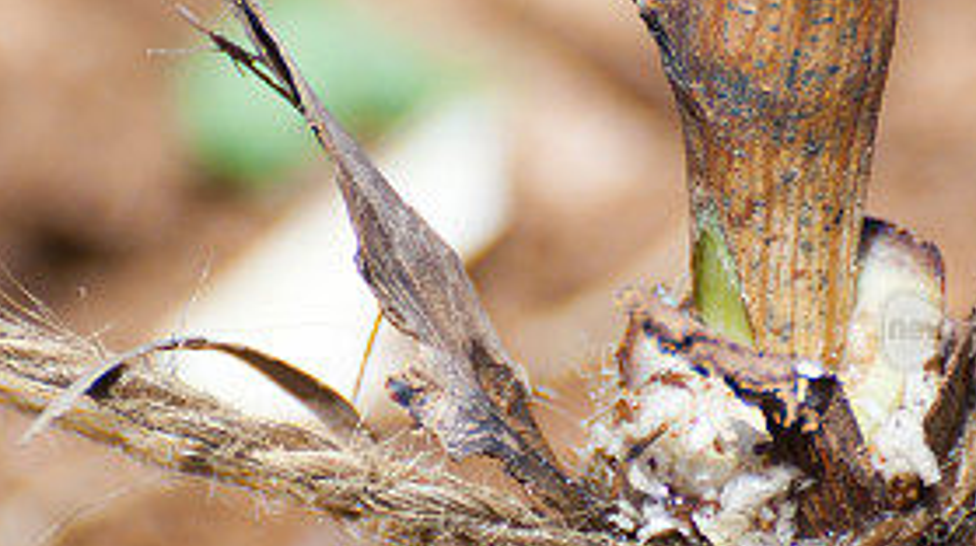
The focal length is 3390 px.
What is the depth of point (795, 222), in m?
0.24
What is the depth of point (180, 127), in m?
0.38
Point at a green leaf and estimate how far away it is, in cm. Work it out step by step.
Position in the image: (330, 64)
Edges: (180, 134), (414, 40)
Apparent span = √((414 − 180)² + (134 − 40)²) = 252 px
Actual span ≈ 2.8 cm
Distance from the camera = focal length × actual span ÷ apparent span = 3390 × 2.8 ÷ 252 = 37.7 cm
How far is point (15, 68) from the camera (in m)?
0.39
